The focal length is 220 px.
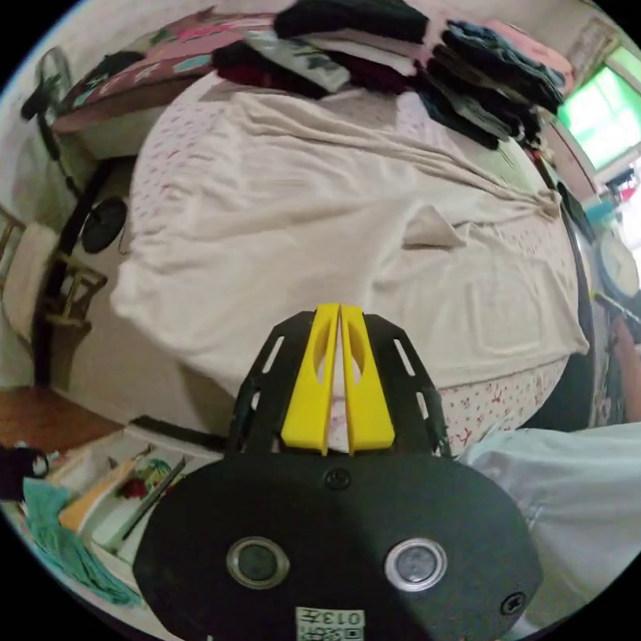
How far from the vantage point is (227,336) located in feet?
0.67

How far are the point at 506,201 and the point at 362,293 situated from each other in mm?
412

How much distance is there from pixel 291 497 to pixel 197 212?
0.902 feet

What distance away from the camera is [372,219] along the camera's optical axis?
245 millimetres

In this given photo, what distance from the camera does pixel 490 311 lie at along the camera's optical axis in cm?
25.7

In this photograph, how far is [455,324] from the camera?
9.67 inches

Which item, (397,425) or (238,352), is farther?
(238,352)

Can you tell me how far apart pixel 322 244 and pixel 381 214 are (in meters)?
0.09

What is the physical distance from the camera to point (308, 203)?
0.783ft

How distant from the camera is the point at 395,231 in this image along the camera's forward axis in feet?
0.78

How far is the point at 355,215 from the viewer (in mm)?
245

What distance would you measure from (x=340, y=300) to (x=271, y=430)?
0.17 m

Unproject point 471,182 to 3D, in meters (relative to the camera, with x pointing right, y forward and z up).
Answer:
(0.273, 0.295, 0.251)

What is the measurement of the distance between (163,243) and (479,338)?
407 mm

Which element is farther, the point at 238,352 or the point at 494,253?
the point at 494,253

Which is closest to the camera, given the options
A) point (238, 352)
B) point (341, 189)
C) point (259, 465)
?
point (259, 465)

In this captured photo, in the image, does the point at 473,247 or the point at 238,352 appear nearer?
the point at 238,352

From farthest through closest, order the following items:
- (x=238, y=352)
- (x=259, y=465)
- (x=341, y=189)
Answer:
(x=341, y=189), (x=238, y=352), (x=259, y=465)

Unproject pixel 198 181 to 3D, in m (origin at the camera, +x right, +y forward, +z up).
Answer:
(-0.158, 0.223, 0.171)

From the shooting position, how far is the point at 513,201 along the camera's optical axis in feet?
1.05

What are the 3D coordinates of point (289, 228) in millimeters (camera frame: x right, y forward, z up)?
(-35, 231, 101)

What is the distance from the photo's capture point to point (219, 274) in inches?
8.34

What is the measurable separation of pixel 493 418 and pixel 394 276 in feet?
0.83
